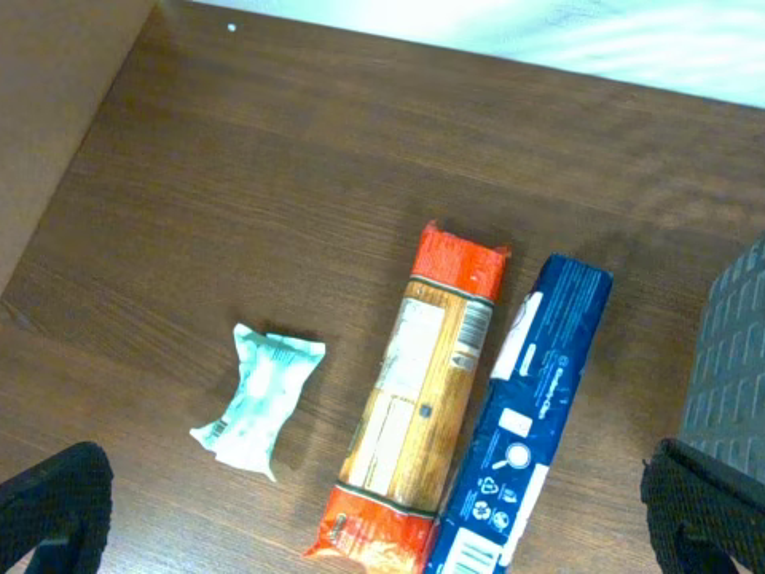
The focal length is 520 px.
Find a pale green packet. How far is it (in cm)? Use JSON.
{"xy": [278, 359], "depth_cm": 44.9}
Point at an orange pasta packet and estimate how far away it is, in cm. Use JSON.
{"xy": [388, 491], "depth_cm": 40.6}
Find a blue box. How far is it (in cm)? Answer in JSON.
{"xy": [544, 353], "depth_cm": 39.0}
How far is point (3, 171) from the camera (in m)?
0.500
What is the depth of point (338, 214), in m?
0.519
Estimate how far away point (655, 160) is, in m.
0.501
